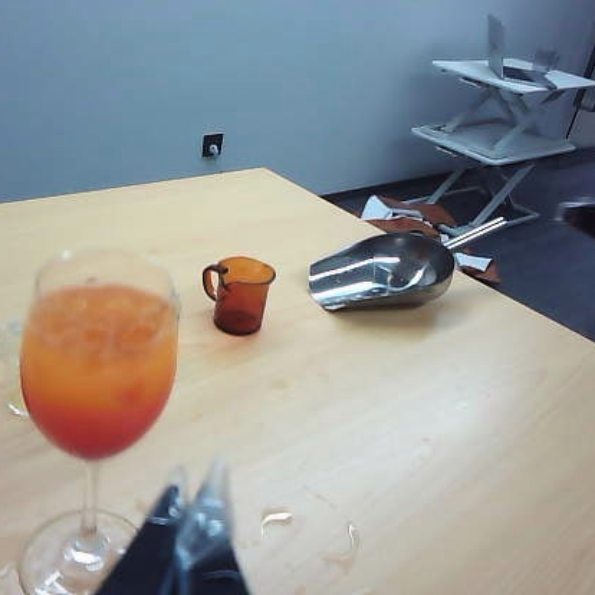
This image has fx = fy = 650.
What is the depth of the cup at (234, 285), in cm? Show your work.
Physical span ~ 7.5 cm
Edge pixels: (222, 329), (243, 258)
Span in the image = sqrt((243 - 222)**2 + (329 - 258)**2) = 74 px
Distance from the camera = focal length * physical span / span in the image = 650 * 7.5 / 74 = 65.9 cm
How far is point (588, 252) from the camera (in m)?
3.08
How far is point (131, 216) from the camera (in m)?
0.86
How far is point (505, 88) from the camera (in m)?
2.75
